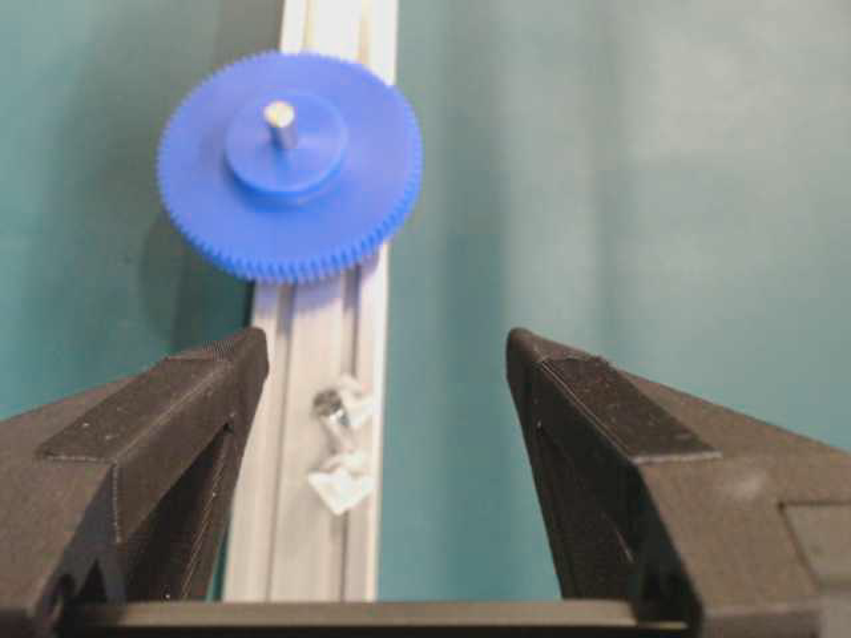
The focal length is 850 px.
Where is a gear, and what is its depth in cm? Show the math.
Position in the image: (214, 200)
Edge pixels: (156, 163), (420, 172)
Apparent size = sqrt((420 - 156)^2 + (172 - 163)^2) = 264 px
True size ≈ 12.1 cm
Depth = focal length * true size / apparent size = 850 * 12.1 / 264 = 39.0 cm
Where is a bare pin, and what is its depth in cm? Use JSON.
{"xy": [329, 406], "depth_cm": 30.8}
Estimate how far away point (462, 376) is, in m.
0.383
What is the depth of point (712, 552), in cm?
8.9
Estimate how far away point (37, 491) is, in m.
0.090
